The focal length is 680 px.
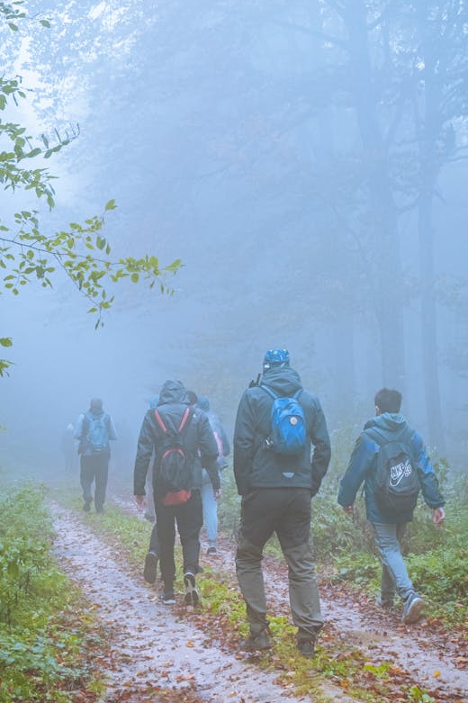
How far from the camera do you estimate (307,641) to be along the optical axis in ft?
18.6

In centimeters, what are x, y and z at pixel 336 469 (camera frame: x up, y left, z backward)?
(-246, -212, -1417)

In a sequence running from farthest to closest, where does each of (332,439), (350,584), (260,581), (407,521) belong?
(332,439) > (350,584) > (407,521) > (260,581)

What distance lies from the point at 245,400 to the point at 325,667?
225cm

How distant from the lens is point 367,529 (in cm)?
1012

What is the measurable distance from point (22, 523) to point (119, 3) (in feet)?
63.4

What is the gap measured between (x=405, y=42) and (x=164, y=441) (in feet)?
73.0

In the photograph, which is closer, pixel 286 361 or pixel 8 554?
pixel 286 361

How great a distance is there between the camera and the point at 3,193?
6149 centimetres

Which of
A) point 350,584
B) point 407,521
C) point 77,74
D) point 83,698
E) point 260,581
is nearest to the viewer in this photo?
point 83,698

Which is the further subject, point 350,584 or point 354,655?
point 350,584

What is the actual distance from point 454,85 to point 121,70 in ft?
36.6

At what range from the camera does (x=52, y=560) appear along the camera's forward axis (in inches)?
388

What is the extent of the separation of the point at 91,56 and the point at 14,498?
17252 millimetres

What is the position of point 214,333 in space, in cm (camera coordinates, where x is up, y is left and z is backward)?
(65, 74, -2571)

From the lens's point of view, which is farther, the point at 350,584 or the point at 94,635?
the point at 350,584

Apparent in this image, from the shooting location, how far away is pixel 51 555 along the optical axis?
412 inches

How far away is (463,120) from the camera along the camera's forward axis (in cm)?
3258

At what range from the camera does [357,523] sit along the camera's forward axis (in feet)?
34.0

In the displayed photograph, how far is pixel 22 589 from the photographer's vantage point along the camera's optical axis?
23.5 ft

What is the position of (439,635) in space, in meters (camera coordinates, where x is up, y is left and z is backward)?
(-2.62, -1.89, -6.22)

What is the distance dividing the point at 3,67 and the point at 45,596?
22.0 meters

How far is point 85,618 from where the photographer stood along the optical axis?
7.17 metres
